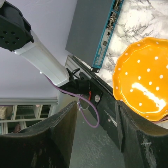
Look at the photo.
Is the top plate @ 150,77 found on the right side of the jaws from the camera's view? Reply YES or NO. YES
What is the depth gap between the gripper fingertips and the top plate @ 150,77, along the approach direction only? about 14.2 centimeters
